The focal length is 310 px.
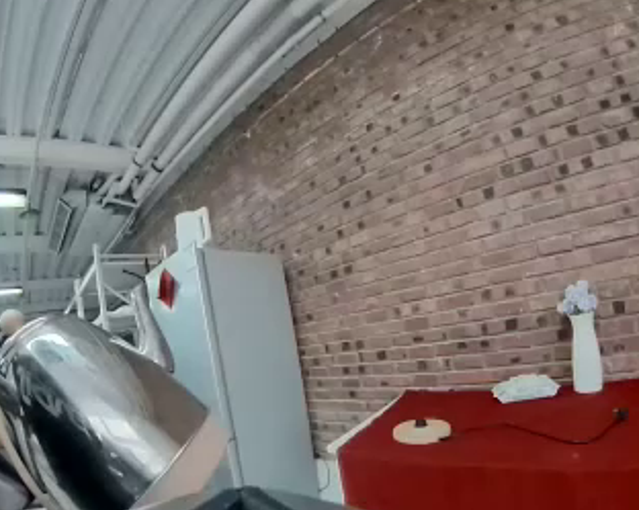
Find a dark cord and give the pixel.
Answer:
(543, 431)

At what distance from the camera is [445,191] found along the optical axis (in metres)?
1.255

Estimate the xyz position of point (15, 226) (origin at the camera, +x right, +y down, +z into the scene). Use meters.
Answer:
(-3.466, -0.588, 2.618)

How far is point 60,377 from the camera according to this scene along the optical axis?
0.498 feet

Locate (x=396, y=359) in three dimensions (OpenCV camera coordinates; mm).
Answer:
(345, 433, 1303)

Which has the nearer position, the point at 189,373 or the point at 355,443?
the point at 355,443

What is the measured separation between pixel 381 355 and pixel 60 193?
328.8 centimetres

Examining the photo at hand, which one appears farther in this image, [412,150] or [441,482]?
[412,150]

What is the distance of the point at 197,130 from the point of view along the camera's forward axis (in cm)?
195.6

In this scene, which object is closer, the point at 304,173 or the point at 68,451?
the point at 68,451

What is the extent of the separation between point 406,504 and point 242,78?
6.710 feet

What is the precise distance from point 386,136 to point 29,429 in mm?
1520

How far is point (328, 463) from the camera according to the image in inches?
55.01

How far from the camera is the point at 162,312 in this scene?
132.3 cm

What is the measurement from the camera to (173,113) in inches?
68.34

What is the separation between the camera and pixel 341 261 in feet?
4.962

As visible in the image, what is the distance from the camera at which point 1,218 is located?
7.818 feet

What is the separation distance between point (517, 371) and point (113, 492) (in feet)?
4.144
